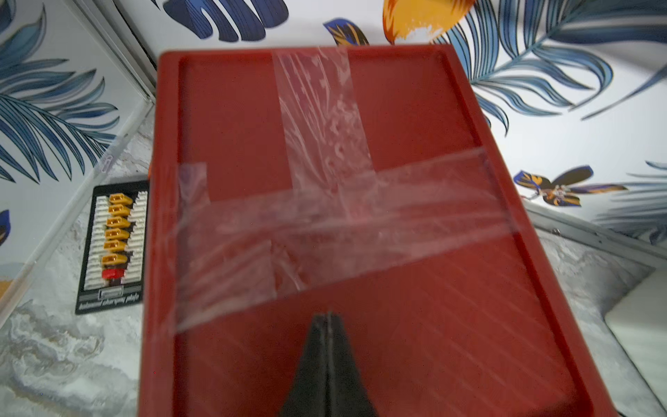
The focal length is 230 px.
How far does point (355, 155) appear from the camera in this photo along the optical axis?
127 mm

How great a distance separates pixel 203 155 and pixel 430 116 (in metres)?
0.130

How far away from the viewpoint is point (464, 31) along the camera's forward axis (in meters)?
0.230

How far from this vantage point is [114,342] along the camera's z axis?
25.9 centimetres

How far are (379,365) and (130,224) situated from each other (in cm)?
32.8

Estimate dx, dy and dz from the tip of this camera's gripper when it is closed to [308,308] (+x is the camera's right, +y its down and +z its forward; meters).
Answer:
(-0.009, -0.007, 0.003)

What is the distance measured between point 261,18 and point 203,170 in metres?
0.248

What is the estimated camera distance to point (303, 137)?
0.127m

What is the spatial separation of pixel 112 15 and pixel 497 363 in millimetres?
499

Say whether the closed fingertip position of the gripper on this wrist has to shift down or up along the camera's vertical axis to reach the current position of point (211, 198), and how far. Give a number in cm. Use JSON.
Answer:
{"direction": "up", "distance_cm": 5.0}

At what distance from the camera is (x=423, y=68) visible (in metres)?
0.155

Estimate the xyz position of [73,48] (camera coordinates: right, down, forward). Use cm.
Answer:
(-31.4, -17.1, 28.7)

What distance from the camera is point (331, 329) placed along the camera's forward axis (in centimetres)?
8.2

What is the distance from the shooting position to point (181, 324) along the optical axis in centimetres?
9.1

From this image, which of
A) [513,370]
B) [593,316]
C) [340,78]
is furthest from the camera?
[593,316]

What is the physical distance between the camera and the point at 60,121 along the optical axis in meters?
0.298

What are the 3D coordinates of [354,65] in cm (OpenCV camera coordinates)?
(1.7, -7.9, 14.9)

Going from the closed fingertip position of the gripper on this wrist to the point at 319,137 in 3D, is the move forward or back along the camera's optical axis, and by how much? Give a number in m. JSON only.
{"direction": "forward", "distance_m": 0.033}

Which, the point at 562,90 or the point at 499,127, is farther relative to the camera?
the point at 499,127

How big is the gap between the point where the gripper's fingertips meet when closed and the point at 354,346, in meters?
0.012

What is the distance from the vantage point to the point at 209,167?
0.377 feet

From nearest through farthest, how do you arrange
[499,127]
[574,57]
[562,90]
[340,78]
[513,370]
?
[513,370] → [340,78] → [574,57] → [562,90] → [499,127]

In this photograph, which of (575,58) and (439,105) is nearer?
(439,105)

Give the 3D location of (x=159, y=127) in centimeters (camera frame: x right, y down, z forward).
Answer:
(-8.5, -3.3, 11.7)

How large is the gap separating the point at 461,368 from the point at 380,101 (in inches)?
5.18

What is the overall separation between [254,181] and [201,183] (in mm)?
25
